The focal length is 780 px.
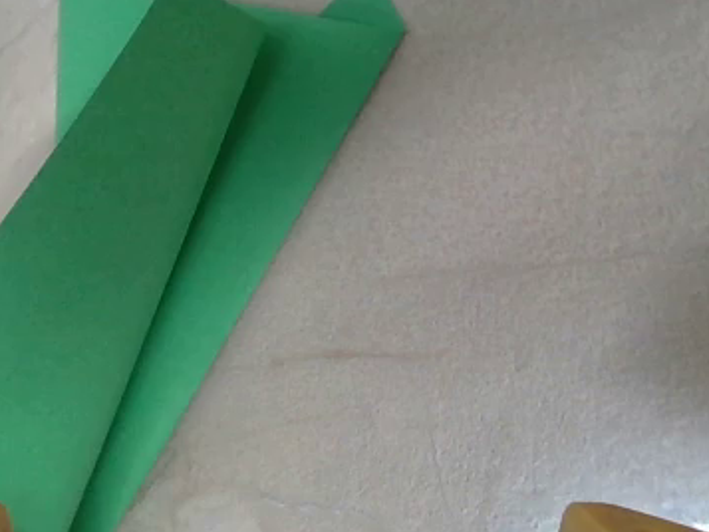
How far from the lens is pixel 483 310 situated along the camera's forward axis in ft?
0.410

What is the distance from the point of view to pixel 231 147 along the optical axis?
0.139 m

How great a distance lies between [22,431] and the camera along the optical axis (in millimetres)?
138

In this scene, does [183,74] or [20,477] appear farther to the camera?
[20,477]

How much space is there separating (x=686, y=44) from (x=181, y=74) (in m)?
0.069

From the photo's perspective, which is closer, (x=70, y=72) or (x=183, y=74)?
(x=183, y=74)

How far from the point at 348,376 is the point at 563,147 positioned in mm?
58

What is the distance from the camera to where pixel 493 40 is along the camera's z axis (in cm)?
11.2

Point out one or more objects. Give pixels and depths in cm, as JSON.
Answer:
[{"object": "paper", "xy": [136, 324], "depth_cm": 14.0}]

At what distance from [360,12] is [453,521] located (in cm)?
8.8

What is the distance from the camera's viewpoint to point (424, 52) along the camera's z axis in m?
0.118

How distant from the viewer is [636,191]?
107mm

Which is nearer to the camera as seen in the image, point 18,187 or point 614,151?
point 614,151

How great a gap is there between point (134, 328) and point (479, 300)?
6.2 centimetres

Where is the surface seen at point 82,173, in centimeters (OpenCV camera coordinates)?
(-4.2, -1.4, 11.7)

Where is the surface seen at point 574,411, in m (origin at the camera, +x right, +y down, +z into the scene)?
(0.033, 0.022, 0.121)

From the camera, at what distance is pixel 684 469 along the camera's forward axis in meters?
0.114

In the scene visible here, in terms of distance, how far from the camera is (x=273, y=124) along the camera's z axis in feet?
0.441
